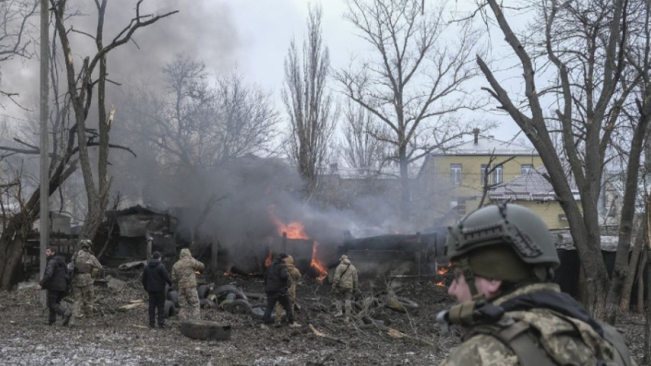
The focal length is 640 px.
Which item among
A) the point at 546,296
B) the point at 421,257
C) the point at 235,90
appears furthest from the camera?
the point at 235,90

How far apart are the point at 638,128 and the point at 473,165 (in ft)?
150

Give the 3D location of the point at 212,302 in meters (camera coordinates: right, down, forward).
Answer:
(-2.85, 3.03, 16.24)

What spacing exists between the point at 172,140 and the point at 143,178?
4.57 meters

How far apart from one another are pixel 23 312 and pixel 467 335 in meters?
14.4

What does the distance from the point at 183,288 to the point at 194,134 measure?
19.1 meters

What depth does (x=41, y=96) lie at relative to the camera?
14.2 meters

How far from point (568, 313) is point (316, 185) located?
102 ft

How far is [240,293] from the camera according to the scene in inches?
662

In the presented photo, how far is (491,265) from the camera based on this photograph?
7.27ft

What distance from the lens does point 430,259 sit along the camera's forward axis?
72.9ft

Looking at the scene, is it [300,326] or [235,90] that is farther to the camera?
[235,90]

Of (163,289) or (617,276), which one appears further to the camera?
(163,289)

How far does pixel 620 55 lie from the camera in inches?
310

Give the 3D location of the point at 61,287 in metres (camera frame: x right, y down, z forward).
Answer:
(-5.20, 2.05, 12.63)

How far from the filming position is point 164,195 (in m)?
27.2

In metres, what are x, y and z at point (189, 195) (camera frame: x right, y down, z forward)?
(-5.68, 0.52, 26.77)

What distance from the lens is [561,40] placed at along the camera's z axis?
33.0ft

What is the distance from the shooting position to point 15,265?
17.8 metres

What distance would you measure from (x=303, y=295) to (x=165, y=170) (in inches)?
442

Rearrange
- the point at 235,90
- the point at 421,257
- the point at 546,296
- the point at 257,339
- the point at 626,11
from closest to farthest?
1. the point at 546,296
2. the point at 626,11
3. the point at 257,339
4. the point at 421,257
5. the point at 235,90

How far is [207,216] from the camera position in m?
25.0

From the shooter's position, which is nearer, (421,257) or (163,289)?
(163,289)
